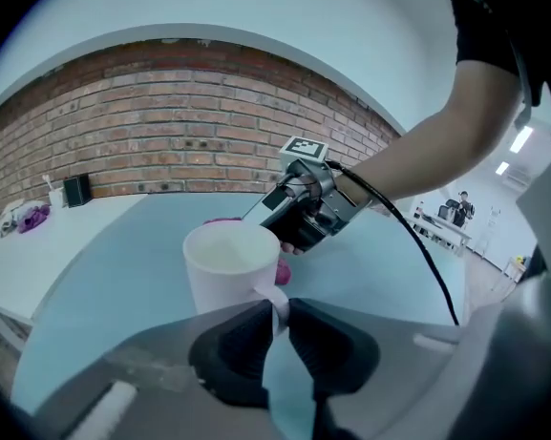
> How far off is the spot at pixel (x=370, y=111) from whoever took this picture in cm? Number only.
68
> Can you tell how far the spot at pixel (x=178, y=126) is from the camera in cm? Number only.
43
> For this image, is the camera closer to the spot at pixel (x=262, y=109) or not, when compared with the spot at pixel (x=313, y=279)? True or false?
False
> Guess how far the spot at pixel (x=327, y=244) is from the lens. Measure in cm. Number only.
33
